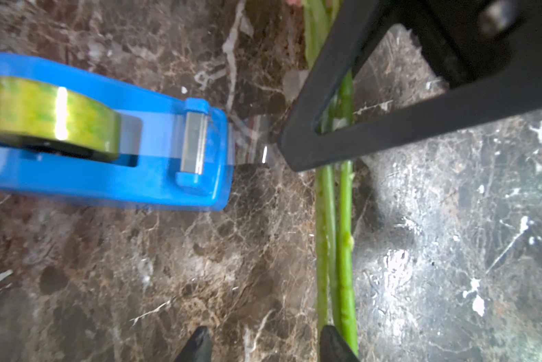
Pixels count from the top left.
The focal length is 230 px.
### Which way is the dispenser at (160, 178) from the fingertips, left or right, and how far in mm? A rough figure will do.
51 mm left.

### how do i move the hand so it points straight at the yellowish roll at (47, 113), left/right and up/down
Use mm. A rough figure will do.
80 mm left, 78 mm up.

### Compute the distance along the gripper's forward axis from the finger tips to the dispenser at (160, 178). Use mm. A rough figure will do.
Around 42 mm.

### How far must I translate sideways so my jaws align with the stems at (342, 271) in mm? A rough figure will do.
30 mm right.

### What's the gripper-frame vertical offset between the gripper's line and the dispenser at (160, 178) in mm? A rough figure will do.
49 mm up.

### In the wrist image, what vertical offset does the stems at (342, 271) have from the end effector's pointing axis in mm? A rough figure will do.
25 mm up.

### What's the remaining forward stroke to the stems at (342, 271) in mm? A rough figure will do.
Around 9 mm.

